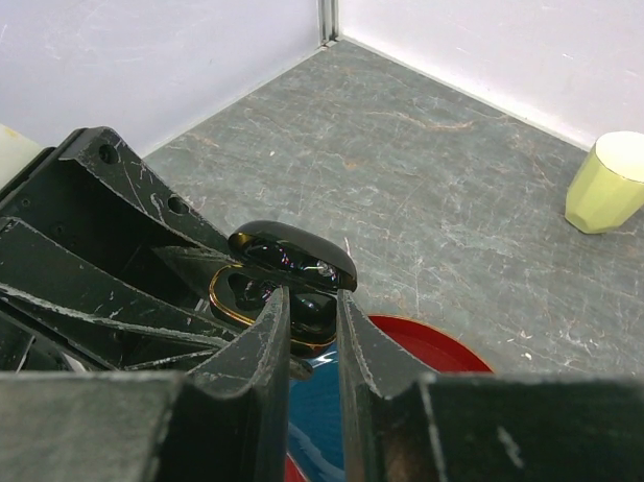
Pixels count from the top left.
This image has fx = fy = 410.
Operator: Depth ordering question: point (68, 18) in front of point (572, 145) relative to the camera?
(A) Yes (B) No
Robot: (A)
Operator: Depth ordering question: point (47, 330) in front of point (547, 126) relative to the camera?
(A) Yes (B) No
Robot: (A)
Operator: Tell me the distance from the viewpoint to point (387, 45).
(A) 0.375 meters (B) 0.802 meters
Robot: (B)
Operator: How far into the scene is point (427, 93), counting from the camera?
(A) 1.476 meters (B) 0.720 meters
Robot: (B)
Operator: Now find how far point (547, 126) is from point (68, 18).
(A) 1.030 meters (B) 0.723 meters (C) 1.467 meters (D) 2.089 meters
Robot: (B)
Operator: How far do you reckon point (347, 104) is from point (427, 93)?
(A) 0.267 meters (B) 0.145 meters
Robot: (B)
